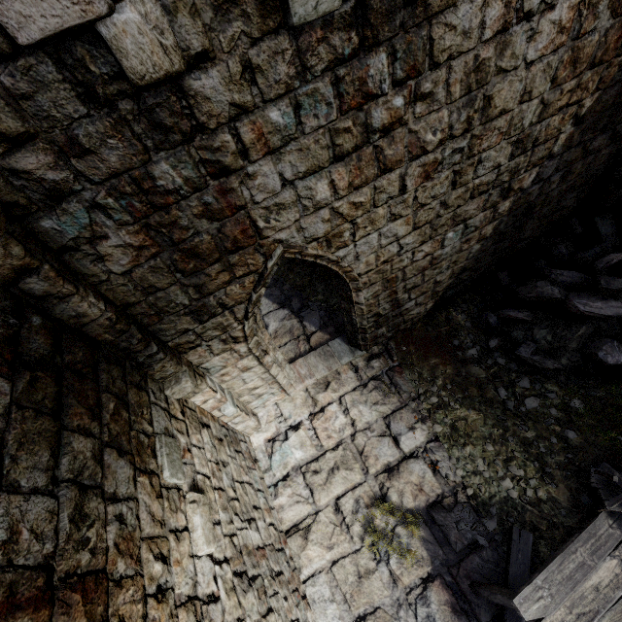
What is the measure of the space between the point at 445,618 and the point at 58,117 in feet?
25.6

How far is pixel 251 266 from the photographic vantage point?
3889mm

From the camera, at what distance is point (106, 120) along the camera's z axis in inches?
91.4

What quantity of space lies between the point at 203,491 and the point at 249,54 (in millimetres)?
4722

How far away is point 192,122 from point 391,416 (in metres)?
6.12

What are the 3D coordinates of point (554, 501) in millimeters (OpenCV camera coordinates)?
(4104, 3219, 5242)

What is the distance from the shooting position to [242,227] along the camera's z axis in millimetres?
3438

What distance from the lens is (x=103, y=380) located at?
3189 mm

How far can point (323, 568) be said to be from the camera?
18.1 feet

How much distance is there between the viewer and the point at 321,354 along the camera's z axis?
7.52m

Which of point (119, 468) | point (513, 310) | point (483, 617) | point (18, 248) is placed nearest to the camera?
point (18, 248)

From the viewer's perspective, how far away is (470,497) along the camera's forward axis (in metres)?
5.59

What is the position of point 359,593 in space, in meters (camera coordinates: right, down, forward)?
(0.81, 4.77, 5.26)

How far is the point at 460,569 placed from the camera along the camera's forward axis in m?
5.14

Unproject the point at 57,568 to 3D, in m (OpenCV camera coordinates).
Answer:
(-1.60, 1.62, 1.96)

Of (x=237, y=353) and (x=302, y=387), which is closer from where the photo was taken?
(x=237, y=353)

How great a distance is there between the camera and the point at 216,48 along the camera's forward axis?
228 cm

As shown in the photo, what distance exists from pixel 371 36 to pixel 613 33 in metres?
3.30

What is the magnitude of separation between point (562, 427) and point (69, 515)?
724cm

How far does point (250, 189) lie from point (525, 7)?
3.21 metres

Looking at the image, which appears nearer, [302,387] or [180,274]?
[180,274]

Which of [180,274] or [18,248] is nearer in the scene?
[18,248]

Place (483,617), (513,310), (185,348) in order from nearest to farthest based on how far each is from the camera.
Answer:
(185,348)
(483,617)
(513,310)
